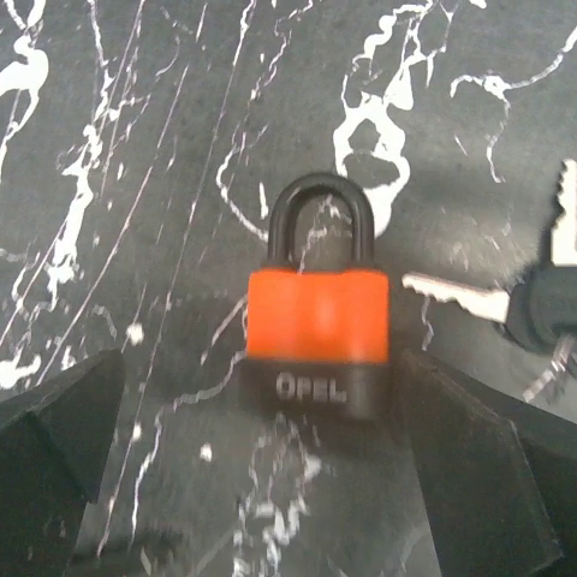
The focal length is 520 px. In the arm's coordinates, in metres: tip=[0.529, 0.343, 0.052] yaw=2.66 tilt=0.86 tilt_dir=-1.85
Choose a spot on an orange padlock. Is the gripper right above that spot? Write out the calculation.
Orange padlock: pixel (316, 325)
Going straight down, the gripper lands at: (245, 352)
Error right in the image ≈ 0.020 m
Error up in the image ≈ 0.008 m
Image right, in the arm's axes = (cos(yaw), sin(yaw)) = (cos(2.66), sin(2.66)) = (-0.886, 0.463)
Image up, in the arm's axes = (-sin(yaw), cos(yaw)) = (-0.463, -0.886)
Move = error right · image right + error up · image up = 0.020 · (-0.886, 0.463) + 0.008 · (-0.463, -0.886) = (-0.021, 0.002) m
New position = tip + move = (0.529, 0.343) + (-0.021, 0.002) = (0.508, 0.345) m
Distance to move = √((-0.021)² + 0.002²) = 0.021 m
Lined up (within 0.02 m)? 0.021 ≥ 0.02, so no
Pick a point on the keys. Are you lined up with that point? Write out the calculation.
Keys: pixel (575, 301)
Going straight down, the gripper lands at: (245, 352)
Error right in the image ≈ 0.092 m
Error up in the image ≈ 0.016 m
Image right, in the arm's axes = (cos(yaw), sin(yaw)) = (cos(2.66), sin(2.66)) = (-0.886, 0.463)
Image up, in the arm's axes = (-sin(yaw), cos(yaw)) = (-0.463, -0.886)
Move = error right · image right + error up · image up = 0.092 · (-0.886, 0.463) + 0.016 · (-0.463, -0.886) = (-0.089, 0.028) m
New position = tip + move = (0.529, 0.343) + (-0.089, 0.028) = (0.440, 0.371) m
Distance to move = √((-0.089)² + 0.028²) = 0.093 m
Lined up (within 0.02 m)? 0.093 ≥ 0.02, so no
